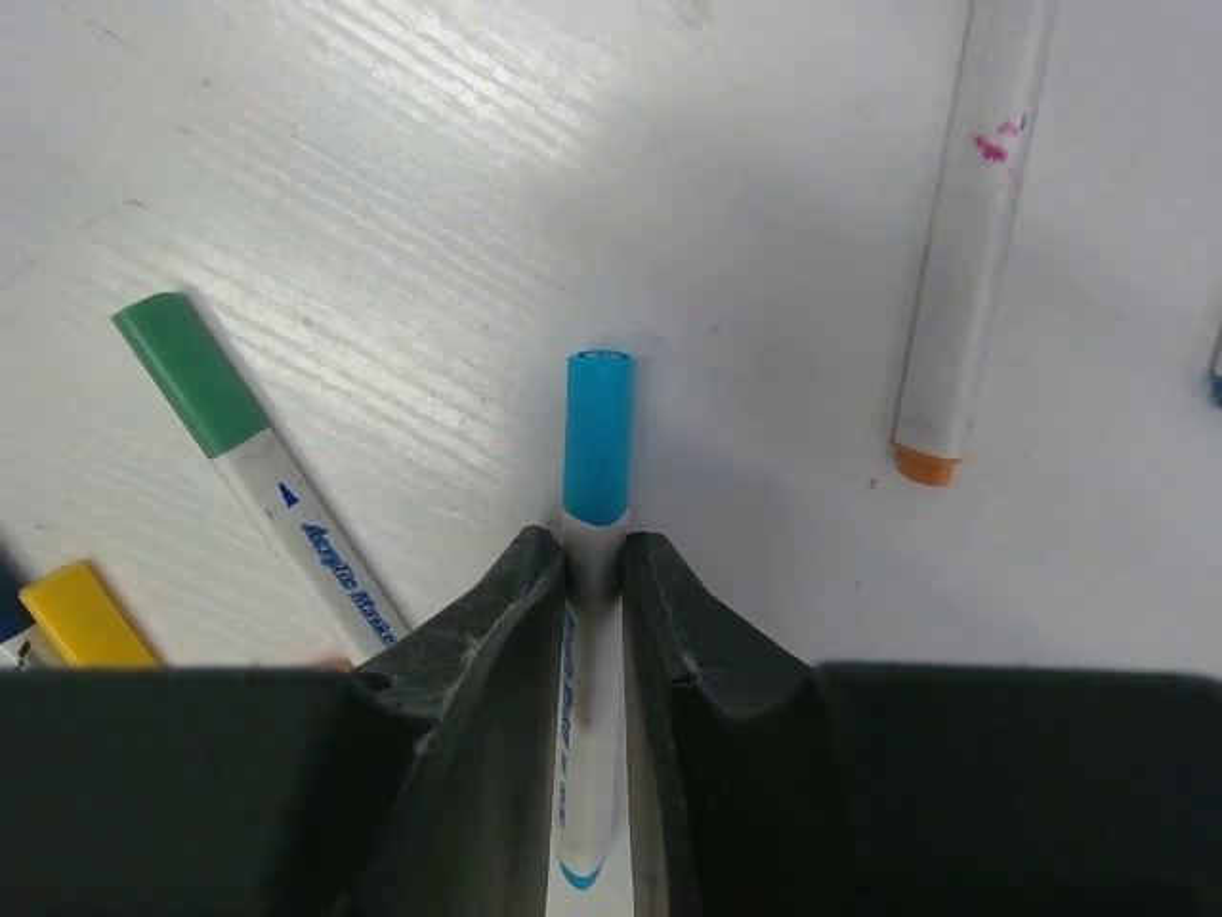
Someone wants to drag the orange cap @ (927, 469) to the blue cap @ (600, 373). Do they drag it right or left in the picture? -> left
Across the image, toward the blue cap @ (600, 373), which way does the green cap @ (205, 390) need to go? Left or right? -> right
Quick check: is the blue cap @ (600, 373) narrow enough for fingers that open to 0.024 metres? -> yep
